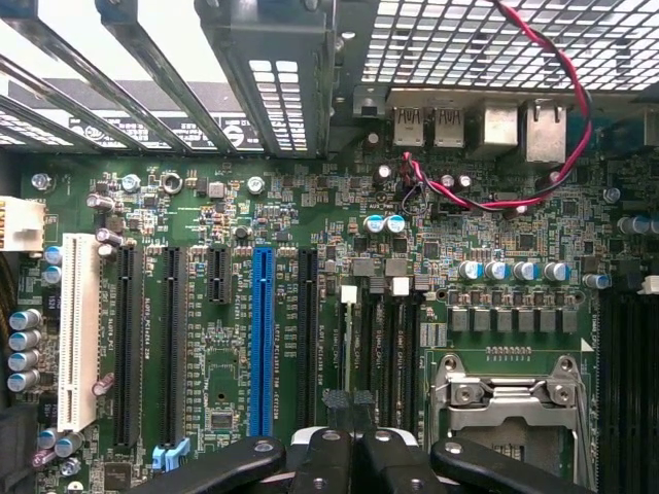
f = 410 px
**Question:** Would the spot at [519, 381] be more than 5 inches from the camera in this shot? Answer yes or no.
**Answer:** yes

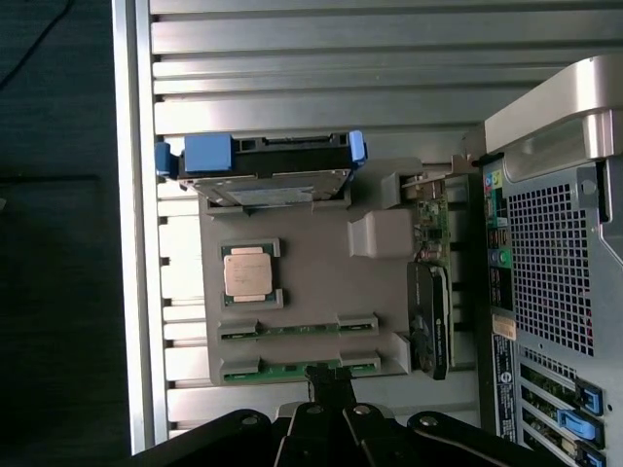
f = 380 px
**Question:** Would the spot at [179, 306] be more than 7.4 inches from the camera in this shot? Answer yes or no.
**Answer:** yes

